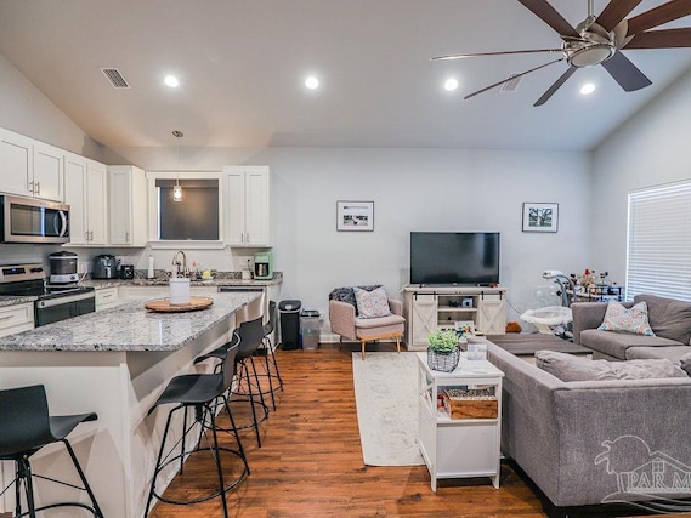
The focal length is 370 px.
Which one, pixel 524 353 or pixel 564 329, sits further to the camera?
pixel 564 329

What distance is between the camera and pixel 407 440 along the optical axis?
276 cm

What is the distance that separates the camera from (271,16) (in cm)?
338

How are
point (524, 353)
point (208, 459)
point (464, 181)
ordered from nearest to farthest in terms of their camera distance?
point (208, 459) → point (524, 353) → point (464, 181)

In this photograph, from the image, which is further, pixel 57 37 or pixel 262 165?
pixel 262 165

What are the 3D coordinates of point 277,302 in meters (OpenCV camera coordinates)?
(-0.99, 0.64, 5.40)

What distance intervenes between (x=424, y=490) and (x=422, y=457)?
0.33 meters

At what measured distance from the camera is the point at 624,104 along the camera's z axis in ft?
15.4

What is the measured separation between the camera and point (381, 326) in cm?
482

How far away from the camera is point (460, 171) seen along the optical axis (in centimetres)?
565

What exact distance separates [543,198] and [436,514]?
5045mm

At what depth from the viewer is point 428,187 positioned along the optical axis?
564 centimetres

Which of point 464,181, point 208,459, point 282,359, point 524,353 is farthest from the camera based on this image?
point 464,181

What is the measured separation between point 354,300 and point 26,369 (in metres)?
3.84

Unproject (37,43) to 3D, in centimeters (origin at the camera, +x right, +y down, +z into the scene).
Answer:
(-305, -214, 363)

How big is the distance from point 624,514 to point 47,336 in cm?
314

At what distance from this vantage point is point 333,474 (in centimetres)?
237

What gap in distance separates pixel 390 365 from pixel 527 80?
3.67 metres

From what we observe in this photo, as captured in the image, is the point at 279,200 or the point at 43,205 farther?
the point at 279,200

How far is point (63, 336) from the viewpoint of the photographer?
1.87 meters

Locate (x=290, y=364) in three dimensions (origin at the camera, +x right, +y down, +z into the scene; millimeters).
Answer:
(-676, 1302, 4565)

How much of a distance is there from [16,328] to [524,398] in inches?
158

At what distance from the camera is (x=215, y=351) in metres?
2.80
